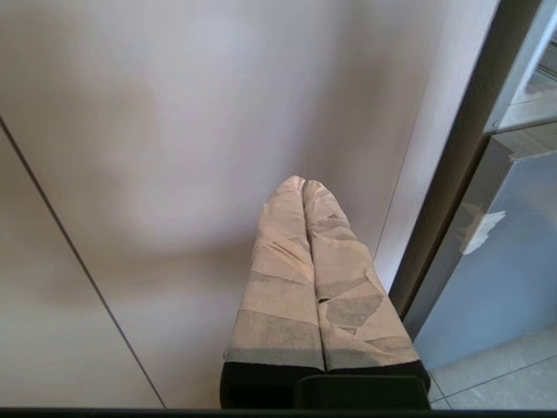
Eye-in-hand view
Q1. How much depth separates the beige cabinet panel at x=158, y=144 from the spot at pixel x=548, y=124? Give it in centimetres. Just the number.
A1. 17.4

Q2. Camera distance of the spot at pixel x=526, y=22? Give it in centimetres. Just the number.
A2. 43.7

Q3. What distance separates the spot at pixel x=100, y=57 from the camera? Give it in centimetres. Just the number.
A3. 31.5

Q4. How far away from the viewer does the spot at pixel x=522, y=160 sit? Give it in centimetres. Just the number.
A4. 49.9

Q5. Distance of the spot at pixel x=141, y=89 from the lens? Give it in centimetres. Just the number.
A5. 34.6

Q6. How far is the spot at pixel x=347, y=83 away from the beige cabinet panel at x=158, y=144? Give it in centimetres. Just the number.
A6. 21.6

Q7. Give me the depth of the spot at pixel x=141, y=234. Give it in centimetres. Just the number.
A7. 46.4

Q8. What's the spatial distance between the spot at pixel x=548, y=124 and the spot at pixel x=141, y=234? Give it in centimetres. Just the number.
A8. 59.4

